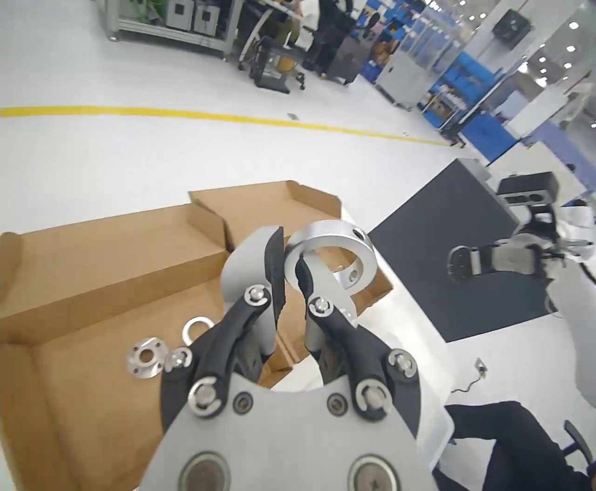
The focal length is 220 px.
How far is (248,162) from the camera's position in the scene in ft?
5.85

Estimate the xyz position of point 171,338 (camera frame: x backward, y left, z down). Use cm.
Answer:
(-34.4, 18.8, 14.2)

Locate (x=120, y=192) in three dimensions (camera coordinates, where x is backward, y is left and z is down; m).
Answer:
(-1.180, 0.933, -0.308)

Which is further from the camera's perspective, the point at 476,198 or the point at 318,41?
the point at 318,41

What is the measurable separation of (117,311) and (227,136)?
184.2 centimetres

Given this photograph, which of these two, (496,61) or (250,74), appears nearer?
(250,74)

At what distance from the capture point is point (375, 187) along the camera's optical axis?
255.7 centimetres

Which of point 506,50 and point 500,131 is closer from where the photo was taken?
point 506,50

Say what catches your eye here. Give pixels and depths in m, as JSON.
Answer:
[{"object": "metal collar", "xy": [365, 255], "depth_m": 0.125}]

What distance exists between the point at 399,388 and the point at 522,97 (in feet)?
26.62

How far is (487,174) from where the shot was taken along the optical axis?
1019mm

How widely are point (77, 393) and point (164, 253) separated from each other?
0.711 feet

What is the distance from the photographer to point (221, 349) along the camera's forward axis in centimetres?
7.4

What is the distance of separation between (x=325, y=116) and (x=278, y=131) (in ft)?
3.81

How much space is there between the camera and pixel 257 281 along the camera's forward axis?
100 millimetres

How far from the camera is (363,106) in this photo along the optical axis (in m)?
4.02

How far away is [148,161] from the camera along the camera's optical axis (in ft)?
4.48

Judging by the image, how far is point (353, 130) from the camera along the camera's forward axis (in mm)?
3160
